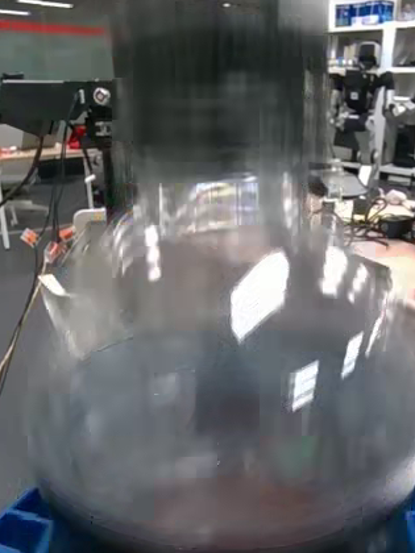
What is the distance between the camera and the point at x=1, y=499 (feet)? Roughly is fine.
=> Roughly 6 feet.
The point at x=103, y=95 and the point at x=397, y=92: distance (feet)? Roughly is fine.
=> 22 feet or so.
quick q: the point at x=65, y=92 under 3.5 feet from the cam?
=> yes
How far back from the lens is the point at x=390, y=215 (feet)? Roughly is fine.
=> About 6 feet.
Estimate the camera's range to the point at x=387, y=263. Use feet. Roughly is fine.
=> Close to 5 feet.
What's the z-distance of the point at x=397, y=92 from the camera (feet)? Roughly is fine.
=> Approximately 21 feet.
